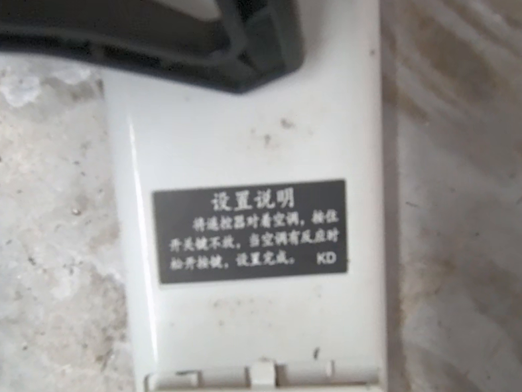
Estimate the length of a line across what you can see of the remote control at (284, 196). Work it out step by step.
Actual size ≈ 5.1 cm
Edges: (117, 201), (382, 194)
Size in the image = √((382 - 117)² + (201 - 194)²) = 265 px
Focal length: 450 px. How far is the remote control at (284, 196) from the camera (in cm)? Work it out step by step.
Distance from the camera = focal length × actual size / size in the image = 450 × 5.1 / 265 = 8.7 cm
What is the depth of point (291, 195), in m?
0.085
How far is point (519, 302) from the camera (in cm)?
11.1
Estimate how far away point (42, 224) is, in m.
0.102
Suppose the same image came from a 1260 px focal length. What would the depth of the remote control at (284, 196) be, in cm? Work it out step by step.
Distance from the camera = focal length × actual size / size in the image = 1260 × 5.1 / 265 = 24.2 cm
